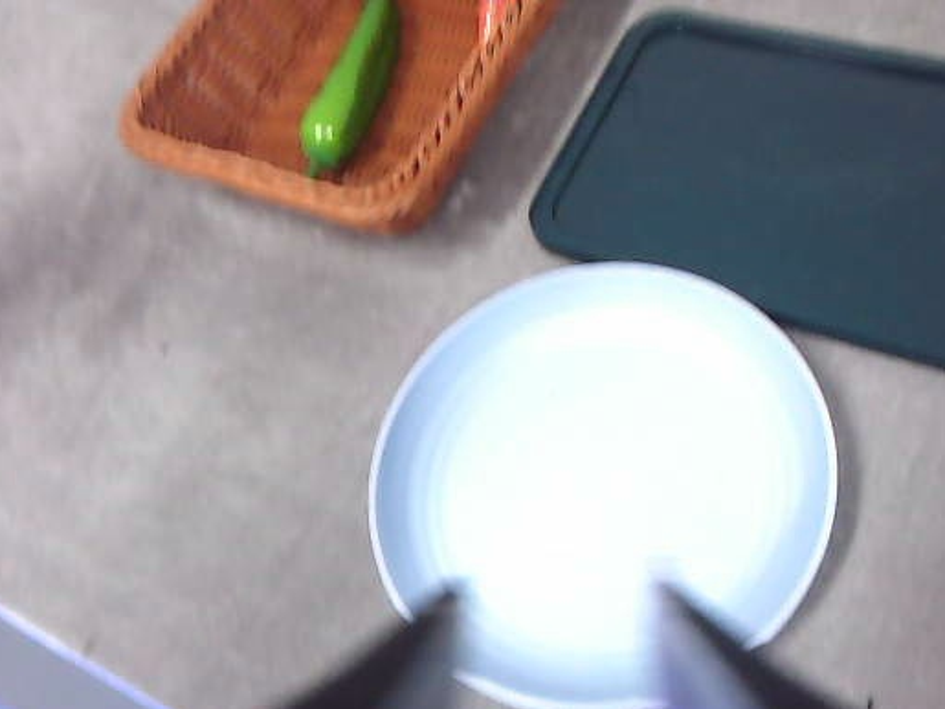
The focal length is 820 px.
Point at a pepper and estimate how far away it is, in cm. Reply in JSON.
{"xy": [349, 83], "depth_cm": 44.1}
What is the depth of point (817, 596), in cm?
33.2
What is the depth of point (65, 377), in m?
0.456
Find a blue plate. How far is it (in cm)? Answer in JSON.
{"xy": [600, 331], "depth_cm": 40.0}
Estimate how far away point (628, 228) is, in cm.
41.7
